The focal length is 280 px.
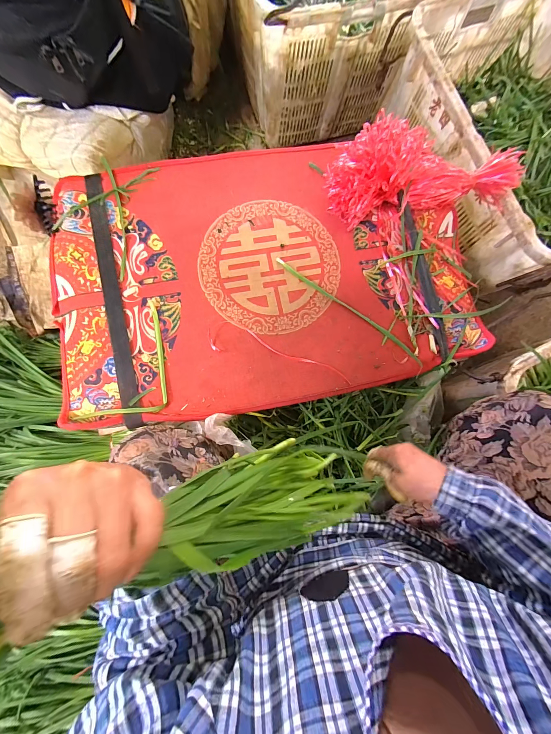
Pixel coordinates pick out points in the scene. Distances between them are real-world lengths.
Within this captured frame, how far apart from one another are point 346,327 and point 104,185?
20.20 inches

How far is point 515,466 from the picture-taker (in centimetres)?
36.0

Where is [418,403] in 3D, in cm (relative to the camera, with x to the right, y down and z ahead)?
(27.4, 7.0, 53.9)

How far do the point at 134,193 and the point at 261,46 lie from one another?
0.55m

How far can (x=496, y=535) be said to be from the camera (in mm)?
282

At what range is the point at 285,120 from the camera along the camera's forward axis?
85.8 cm

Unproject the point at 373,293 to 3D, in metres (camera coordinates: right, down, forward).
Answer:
(0.188, -0.140, 0.537)

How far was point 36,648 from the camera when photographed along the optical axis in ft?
1.81

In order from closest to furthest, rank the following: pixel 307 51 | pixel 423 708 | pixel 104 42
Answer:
pixel 423 708, pixel 104 42, pixel 307 51

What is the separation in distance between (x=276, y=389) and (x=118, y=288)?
0.33 meters

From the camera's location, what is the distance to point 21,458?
1.937ft

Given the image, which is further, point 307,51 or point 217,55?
point 217,55

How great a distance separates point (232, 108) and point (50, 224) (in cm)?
81.1

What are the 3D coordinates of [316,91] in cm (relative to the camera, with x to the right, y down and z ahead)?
(11.5, -77.8, 79.0)

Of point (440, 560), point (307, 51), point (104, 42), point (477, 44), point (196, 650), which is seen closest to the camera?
point (196, 650)

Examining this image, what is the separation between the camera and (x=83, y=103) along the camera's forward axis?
605 millimetres

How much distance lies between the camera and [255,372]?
19.31 inches

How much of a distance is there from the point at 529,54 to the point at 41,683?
6.341 ft

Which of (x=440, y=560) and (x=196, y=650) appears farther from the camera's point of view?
(x=440, y=560)

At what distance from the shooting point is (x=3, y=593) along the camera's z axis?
0.11 meters

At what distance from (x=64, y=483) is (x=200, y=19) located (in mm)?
1163

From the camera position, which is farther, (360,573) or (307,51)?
(307,51)

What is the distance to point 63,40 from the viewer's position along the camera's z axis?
488mm
